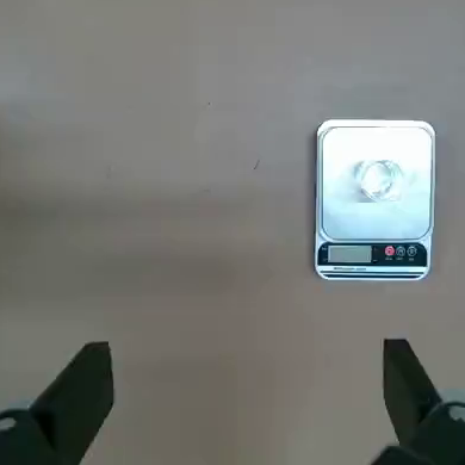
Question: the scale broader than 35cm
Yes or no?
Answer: no

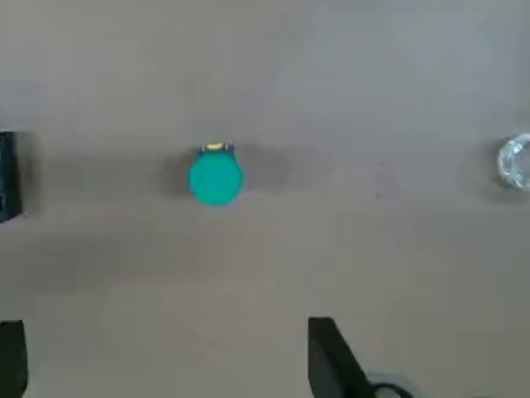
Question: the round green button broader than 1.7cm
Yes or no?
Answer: yes

